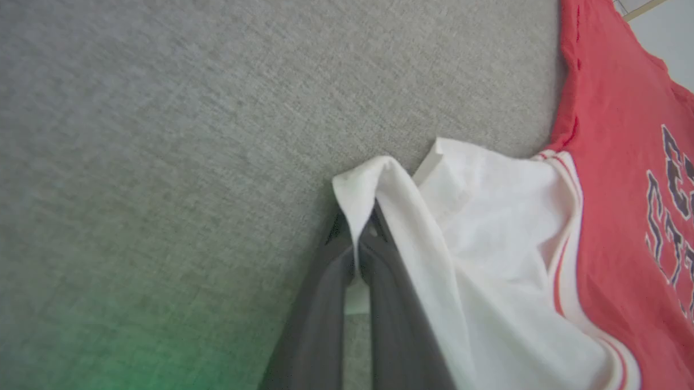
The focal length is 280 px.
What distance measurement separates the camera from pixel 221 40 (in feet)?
0.269

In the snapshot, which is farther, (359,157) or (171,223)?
(359,157)

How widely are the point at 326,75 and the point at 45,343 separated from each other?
0.348 feet

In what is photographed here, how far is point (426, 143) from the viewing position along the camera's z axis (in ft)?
0.356

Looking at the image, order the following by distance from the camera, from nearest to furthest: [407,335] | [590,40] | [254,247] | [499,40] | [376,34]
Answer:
[407,335] < [254,247] < [376,34] < [499,40] < [590,40]

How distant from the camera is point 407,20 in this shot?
0.359 ft

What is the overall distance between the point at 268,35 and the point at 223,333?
92 mm

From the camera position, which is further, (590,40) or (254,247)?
(590,40)

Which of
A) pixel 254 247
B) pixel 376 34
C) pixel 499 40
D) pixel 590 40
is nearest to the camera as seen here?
pixel 254 247

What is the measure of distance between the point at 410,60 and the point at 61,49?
109mm

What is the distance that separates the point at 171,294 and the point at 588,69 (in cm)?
25.0

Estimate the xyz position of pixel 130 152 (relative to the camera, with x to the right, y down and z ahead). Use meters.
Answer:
(-0.057, -0.011, 0.072)

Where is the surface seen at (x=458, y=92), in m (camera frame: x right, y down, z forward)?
(0.047, -0.044, 0.116)

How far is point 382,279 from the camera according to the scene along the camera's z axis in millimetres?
73

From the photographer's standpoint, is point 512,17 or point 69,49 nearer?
point 69,49

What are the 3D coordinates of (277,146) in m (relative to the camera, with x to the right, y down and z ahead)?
(-0.022, -0.015, 0.086)

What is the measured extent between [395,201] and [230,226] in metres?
0.056

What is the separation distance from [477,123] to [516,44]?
56mm

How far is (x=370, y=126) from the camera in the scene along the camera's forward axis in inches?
3.90

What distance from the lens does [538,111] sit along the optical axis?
136 millimetres

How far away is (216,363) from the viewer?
7.7 centimetres

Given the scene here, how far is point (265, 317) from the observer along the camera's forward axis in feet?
0.270

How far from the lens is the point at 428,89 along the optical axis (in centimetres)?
11.0
